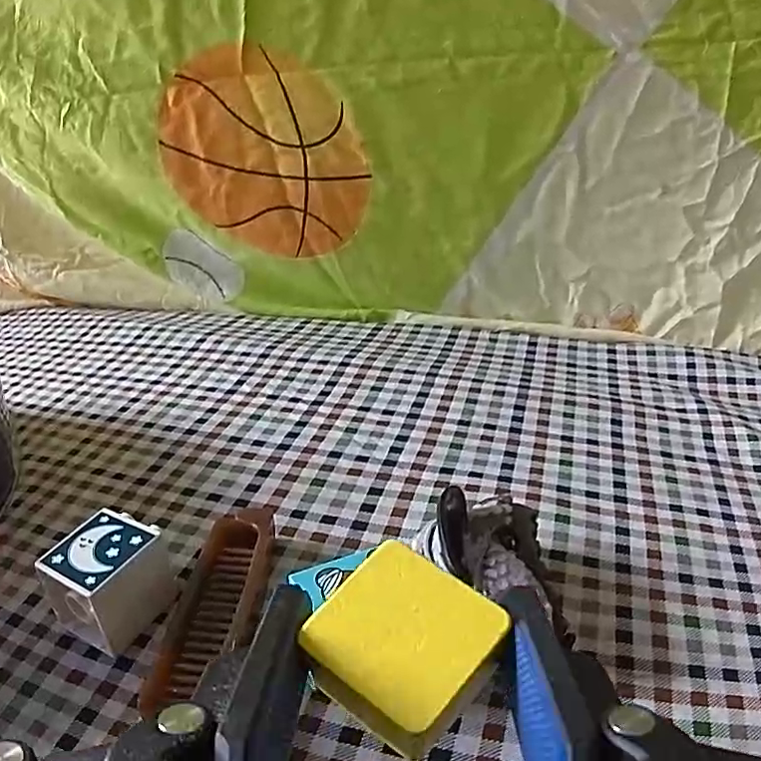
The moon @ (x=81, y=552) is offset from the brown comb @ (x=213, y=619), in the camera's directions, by 47 millimeters left, 22 millimeters up and 5 millimeters back.
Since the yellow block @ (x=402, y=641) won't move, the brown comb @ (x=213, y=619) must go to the right in the image to meet it.
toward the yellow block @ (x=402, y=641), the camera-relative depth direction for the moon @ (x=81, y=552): closer
